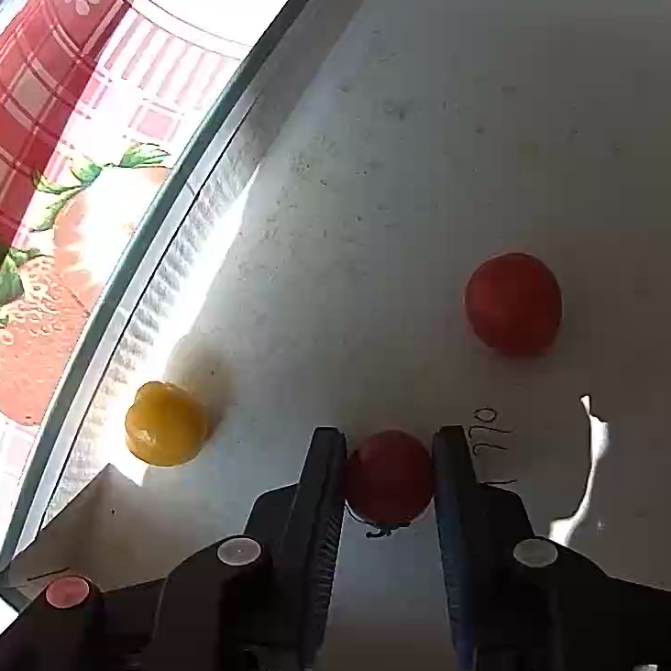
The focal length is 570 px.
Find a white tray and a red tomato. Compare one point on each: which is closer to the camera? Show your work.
White tray: at (524, 55), depth ≈ 16.7 cm
Red tomato: at (514, 303), depth ≈ 12.1 cm
Compare the depths: 12.1 < 16.7
Closer to the camera: red tomato
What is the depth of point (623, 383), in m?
0.133
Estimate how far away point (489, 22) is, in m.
0.172
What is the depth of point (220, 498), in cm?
12.5
